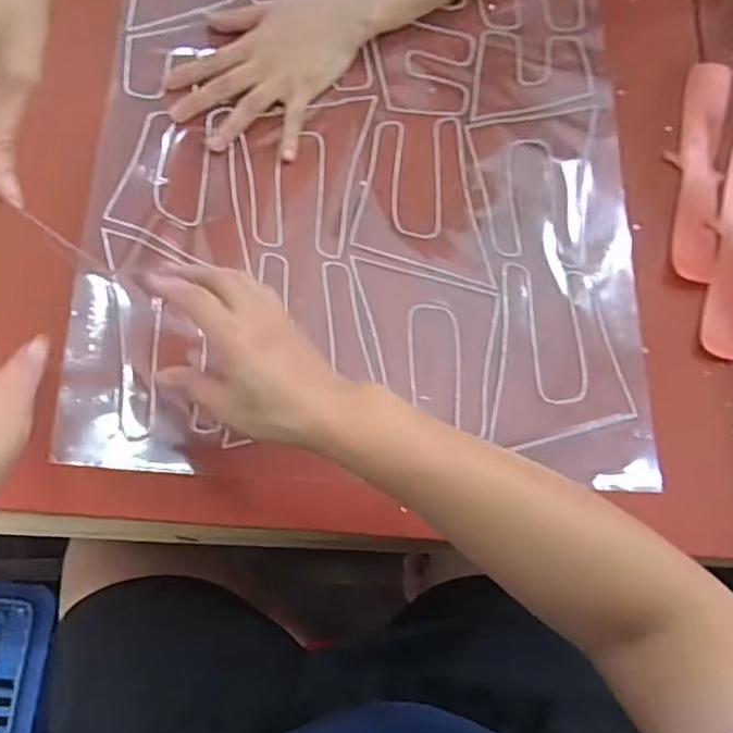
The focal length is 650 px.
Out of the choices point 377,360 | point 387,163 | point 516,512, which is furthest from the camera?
point 387,163

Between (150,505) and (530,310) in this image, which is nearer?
(150,505)

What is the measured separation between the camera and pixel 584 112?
0.621m

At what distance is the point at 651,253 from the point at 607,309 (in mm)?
63

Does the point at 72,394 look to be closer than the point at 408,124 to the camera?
Yes

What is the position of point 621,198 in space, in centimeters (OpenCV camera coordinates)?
(21.1, -13.7, 57.9)

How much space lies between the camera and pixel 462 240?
559 mm

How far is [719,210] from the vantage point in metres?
0.591

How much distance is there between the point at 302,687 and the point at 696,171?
0.552m

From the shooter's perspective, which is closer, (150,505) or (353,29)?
(150,505)

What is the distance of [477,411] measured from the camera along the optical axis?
0.494 meters

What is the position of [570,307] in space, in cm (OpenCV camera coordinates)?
(16.1, -4.4, 53.9)

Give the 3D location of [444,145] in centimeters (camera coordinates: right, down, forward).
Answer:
(6.5, -18.7, 58.9)

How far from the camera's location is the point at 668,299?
553 millimetres

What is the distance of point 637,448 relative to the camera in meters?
0.496

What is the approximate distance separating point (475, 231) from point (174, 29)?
1.065ft

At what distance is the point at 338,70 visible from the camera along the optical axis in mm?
593

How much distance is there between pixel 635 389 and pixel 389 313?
198 millimetres

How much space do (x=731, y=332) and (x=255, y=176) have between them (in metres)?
0.407

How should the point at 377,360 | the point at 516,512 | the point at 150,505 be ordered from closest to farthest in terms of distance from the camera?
the point at 516,512, the point at 150,505, the point at 377,360

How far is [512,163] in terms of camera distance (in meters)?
0.592

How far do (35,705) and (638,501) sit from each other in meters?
0.628

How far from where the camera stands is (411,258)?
0.547 m
